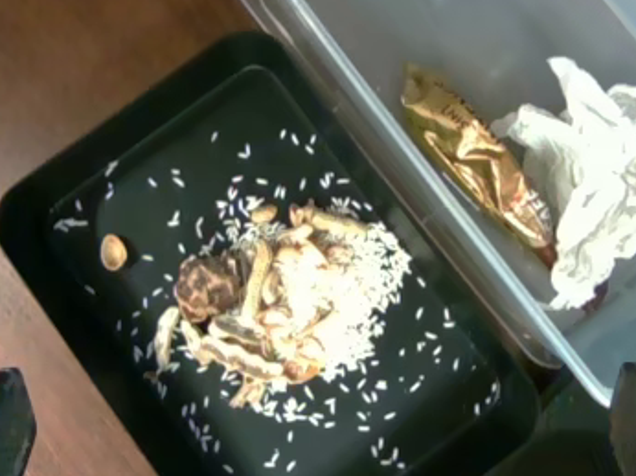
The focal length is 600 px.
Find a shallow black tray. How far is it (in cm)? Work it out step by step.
Pixel: (238, 96)
Endpoints: (122, 419), (409, 217)
Apparent span = sqrt((409 - 122)^2 + (419 - 217)^2) = 351 px
Actual span ≈ 19.9 cm
Distance from the camera = focal length * actual span / apparent span = 600 * 19.9 / 351 = 34.0 cm
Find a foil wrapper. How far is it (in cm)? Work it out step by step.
Pixel: (458, 142)
Endpoints: (404, 87), (552, 235)
Apparent span = sqrt((552 - 404)^2 + (235 - 87)^2) = 209 px
Actual span ≈ 11.4 cm
Distance from the camera = focal length * actual span / apparent span = 600 * 11.4 / 209 = 32.7 cm
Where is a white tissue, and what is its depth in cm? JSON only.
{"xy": [609, 173], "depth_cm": 31.3}
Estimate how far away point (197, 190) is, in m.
0.358
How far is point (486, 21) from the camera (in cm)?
36.5
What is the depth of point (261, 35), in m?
0.353
